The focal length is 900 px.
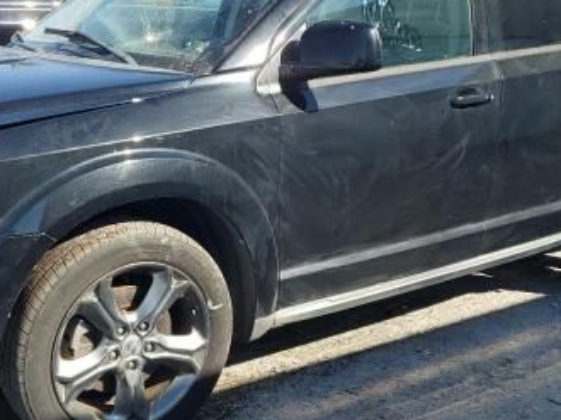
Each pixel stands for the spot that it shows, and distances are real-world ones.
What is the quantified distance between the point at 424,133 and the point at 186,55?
983mm

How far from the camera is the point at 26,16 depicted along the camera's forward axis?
760 cm

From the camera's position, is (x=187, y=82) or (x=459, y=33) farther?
(x=459, y=33)

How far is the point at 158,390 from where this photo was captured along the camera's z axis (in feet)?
9.88

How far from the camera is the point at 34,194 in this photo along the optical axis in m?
2.52

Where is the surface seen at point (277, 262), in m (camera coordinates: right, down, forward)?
(-0.01, 0.18, 3.15)

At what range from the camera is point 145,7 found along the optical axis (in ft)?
11.7

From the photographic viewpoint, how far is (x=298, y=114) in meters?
3.12

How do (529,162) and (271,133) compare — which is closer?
(271,133)

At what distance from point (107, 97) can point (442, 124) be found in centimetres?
141

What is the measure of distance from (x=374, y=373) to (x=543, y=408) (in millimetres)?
640

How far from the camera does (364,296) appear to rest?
3.49 meters

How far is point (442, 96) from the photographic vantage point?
3568 mm

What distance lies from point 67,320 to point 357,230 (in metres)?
1.20

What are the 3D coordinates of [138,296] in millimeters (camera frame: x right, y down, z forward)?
(-464, 284, 2900)

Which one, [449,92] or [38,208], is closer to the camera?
[38,208]

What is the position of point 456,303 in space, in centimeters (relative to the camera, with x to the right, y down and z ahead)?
(86, 46, 449)

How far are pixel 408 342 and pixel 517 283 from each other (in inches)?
44.7

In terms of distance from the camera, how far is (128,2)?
368cm

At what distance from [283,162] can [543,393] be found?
142cm

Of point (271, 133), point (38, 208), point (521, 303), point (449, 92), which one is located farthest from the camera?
point (521, 303)

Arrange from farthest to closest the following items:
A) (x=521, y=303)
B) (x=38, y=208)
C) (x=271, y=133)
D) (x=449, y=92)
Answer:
(x=521, y=303)
(x=449, y=92)
(x=271, y=133)
(x=38, y=208)

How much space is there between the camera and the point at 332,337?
3.99 metres
